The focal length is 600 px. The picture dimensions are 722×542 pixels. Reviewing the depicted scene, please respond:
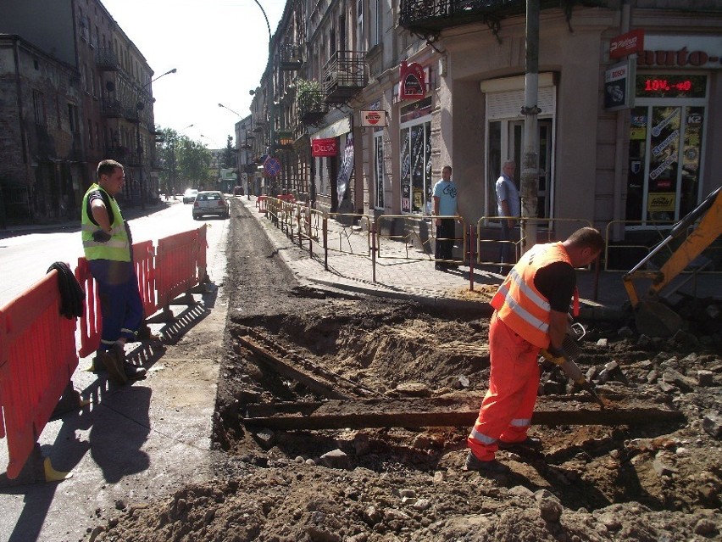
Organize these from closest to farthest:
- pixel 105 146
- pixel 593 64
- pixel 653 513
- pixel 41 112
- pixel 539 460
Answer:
1. pixel 653 513
2. pixel 539 460
3. pixel 593 64
4. pixel 41 112
5. pixel 105 146

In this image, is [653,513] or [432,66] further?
[432,66]

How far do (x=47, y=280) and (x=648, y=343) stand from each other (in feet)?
19.3

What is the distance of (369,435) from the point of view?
4.96 metres

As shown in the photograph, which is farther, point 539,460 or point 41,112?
point 41,112

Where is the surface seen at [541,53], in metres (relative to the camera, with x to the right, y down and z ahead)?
(3.21, -3.88, 10.69)

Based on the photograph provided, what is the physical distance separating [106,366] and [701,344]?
5907mm

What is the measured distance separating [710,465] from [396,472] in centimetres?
212

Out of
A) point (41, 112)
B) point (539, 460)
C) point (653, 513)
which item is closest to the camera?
point (653, 513)

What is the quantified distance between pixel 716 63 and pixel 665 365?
23.6 feet

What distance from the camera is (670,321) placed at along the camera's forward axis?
6.63 metres

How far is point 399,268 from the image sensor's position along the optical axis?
1142cm

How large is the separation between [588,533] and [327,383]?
3439 millimetres

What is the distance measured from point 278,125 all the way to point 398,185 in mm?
37342

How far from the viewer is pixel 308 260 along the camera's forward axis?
13.2 meters

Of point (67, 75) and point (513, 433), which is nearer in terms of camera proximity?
point (513, 433)

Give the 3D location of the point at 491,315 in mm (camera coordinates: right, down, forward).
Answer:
(1745, 591, 8055)

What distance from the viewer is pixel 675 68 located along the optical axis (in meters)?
10.5

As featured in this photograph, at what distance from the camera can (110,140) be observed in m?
49.4

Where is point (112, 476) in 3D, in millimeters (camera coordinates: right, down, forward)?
(-1548, 1276, 3736)

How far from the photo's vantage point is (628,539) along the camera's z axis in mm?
3049

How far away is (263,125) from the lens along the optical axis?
64438 mm

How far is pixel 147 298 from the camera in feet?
24.3
